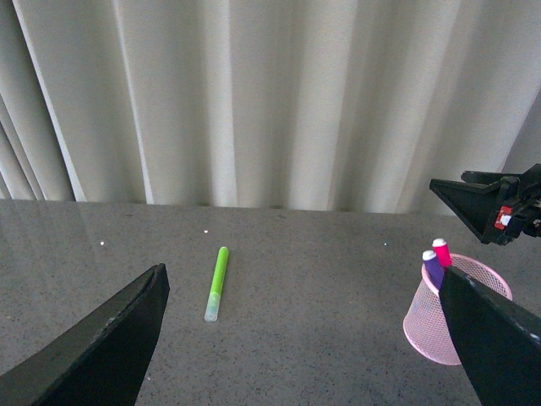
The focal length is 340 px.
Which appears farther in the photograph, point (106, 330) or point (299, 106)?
point (299, 106)

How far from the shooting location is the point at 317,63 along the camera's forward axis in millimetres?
517

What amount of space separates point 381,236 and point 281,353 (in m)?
0.301

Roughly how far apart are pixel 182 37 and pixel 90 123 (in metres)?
0.218

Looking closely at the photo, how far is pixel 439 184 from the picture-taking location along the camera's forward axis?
0.326 metres

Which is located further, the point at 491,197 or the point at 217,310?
the point at 217,310

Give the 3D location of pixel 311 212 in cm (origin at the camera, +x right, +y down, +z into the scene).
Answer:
(7.9, 1.0, 65.2)

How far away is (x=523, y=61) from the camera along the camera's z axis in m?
0.510

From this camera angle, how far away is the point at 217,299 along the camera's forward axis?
0.446m

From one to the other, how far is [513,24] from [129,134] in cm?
63.8

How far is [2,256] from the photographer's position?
50.6 cm

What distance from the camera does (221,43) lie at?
1.617 feet

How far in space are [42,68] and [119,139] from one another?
15.8 cm

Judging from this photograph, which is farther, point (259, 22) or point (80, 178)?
point (80, 178)

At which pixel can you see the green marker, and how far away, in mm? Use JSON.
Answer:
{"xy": [217, 283], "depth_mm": 465}

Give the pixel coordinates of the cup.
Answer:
(442,326)

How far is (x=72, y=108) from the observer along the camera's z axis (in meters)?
0.547

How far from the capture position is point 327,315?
43.8 centimetres

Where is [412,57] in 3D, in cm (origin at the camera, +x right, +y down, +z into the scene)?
(21.8, -23.0, 51.4)
